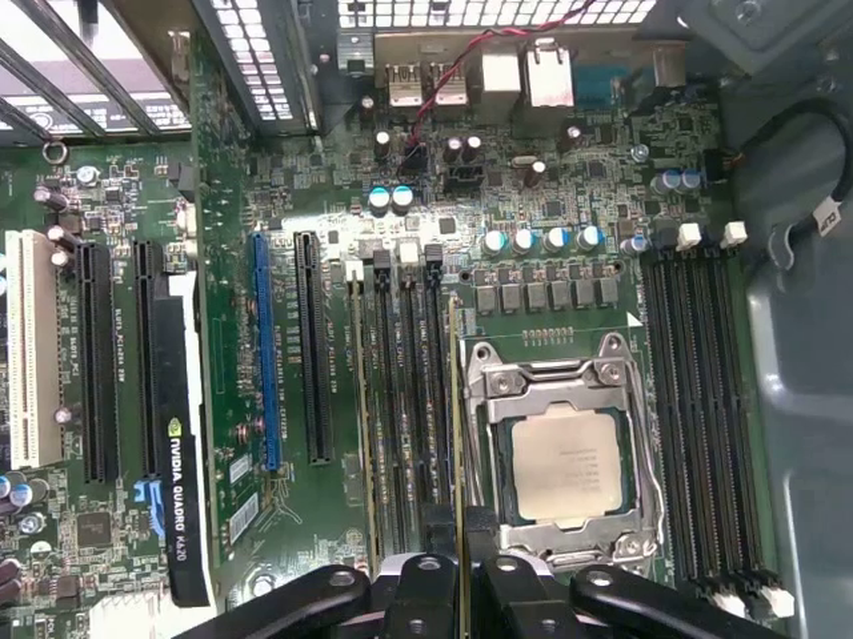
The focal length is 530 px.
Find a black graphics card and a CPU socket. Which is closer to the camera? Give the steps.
Black graphics card: pixel (175, 439), depth ≈ 13.7 cm
CPU socket: pixel (565, 458), depth ≈ 20.9 cm
Compare the depths: 13.7 < 20.9
Answer: black graphics card
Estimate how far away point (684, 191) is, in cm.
22.8
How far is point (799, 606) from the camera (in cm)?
21.4
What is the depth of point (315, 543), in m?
0.205
